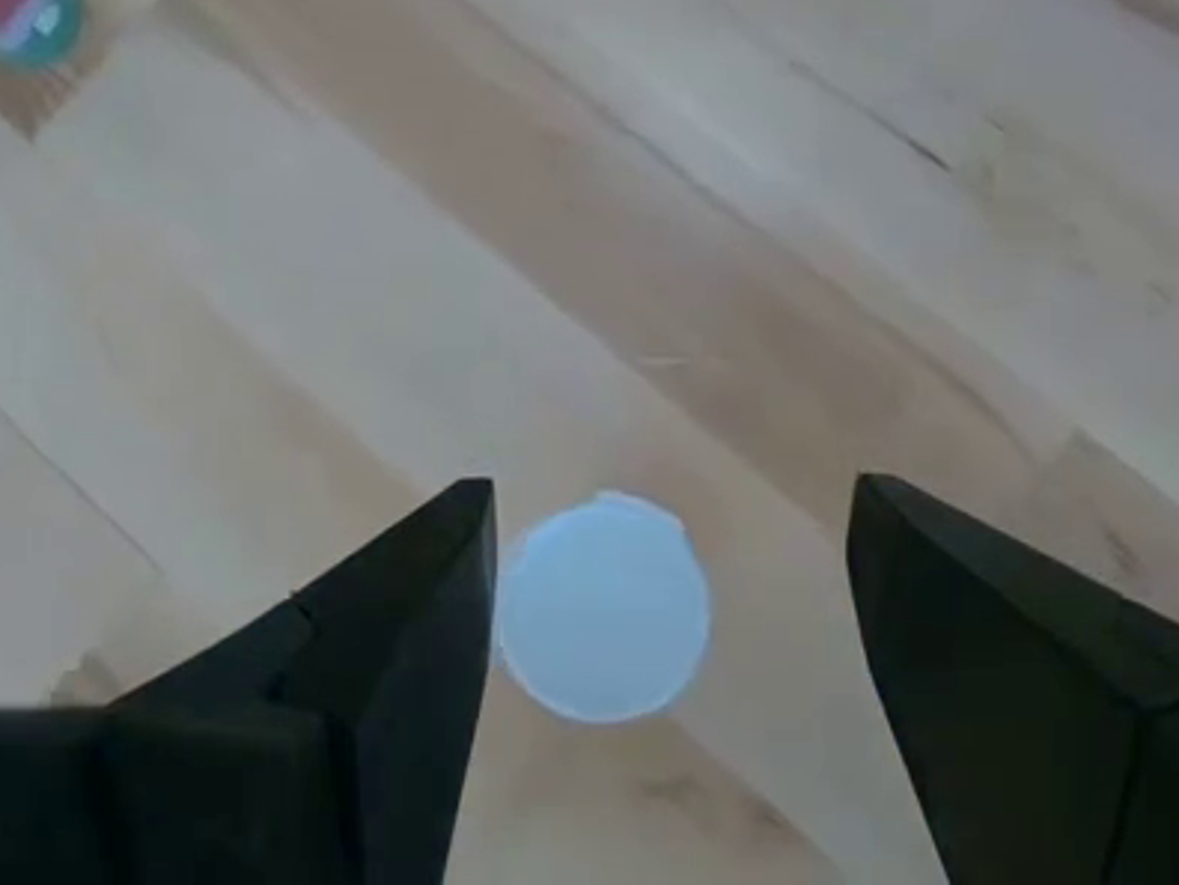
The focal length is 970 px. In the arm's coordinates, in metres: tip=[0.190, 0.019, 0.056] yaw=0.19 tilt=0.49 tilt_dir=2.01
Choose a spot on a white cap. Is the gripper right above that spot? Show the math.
White cap: at (605, 606)
Where the gripper would land: (692, 496)
Offset right in the picture ~ -0.009 m
Offset up in the picture ~ -0.011 m
Picture right, in the arm's axes = (cos(yaw), sin(yaw)) = (cos(0.19), sin(0.19)) = (0.982, 0.189)
Picture up, in the arm's axes = (-sin(yaw), cos(yaw)) = (-0.189, 0.982)
Move = offset right * picture right + offset up * picture up = -0.009 * (0.982, 0.189) + (-0.011) * (-0.189, 0.982) = (-0.007, -0.013) m
New position = tip + move = (0.190, 0.019) + (-0.007, -0.013) = (0.183, 0.006) m
Length of the move = sqrt((-0.007)**2 + (-0.013)**2) = 0.015 m
Lined up (within 0.02 m)? 0.015 < 0.02, so yes
